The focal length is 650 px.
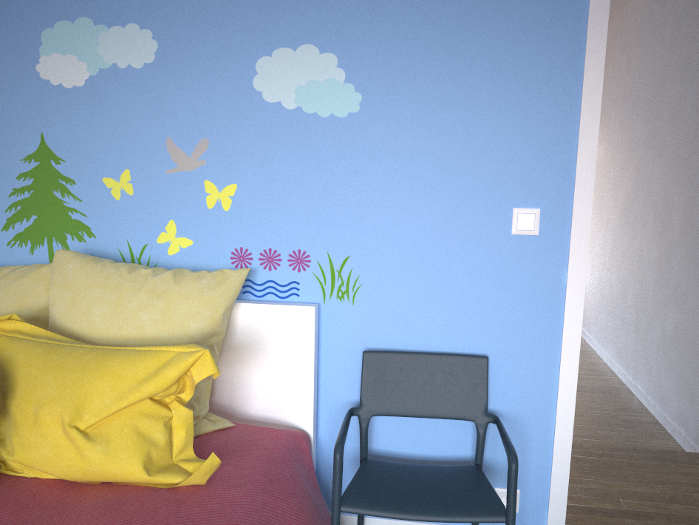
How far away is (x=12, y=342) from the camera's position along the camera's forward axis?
1.65 metres

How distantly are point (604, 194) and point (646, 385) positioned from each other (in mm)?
2288

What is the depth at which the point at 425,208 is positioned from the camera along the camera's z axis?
6.69ft

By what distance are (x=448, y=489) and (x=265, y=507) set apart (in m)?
0.55

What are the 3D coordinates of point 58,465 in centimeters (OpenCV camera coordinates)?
(-67, 47, 148)

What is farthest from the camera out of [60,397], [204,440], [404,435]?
[404,435]

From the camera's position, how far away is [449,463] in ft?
6.92

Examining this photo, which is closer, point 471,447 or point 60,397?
point 60,397

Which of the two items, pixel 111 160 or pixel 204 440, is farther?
pixel 111 160

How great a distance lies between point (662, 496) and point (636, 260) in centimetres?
285

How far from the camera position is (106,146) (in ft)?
7.15

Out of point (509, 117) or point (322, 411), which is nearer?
point (509, 117)

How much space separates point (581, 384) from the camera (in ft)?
16.6

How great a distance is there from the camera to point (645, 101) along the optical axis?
511cm

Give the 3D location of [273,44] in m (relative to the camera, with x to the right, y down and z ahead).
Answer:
(-0.23, -0.67, 2.06)

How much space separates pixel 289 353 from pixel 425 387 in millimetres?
445

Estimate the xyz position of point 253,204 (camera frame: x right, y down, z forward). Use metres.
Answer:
(-0.31, -0.19, 2.12)

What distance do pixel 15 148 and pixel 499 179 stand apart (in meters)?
1.60

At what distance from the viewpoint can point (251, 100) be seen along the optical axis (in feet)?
6.85

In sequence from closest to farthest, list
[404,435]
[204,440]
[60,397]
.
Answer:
[60,397], [204,440], [404,435]

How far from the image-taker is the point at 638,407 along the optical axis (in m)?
4.53

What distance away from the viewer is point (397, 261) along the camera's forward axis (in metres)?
2.07

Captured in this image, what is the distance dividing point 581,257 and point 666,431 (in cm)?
270
